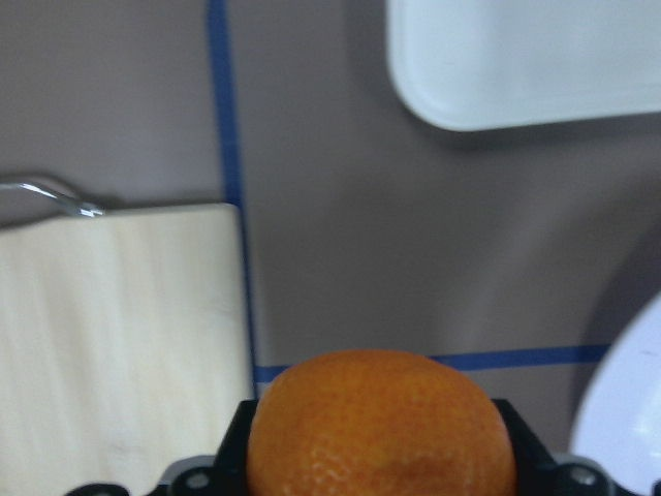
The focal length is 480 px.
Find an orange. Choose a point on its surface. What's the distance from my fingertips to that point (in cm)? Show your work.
Where the fingertips would meet: at (370, 421), depth ~ 16.0 cm
Orange: at (362, 423), depth ~ 12.1 cm
Forward = object depth - fingertip depth = 12.1 - 16.0 = -3.9 cm
Right of the fingertips ~ -0.5 cm
Down from the fingertips ~ -1.4 cm
Straight-line distance = sqrt(forward**2 + right**2 + down**2) = sqrt((-3.9)**2 + (-0.5)**2 + (-1.4)**2) = 4.2 cm
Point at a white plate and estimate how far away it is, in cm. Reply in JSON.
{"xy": [476, 64], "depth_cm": 20.5}
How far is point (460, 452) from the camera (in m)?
0.12
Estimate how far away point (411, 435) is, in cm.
11.8
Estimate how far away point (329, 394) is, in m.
0.13
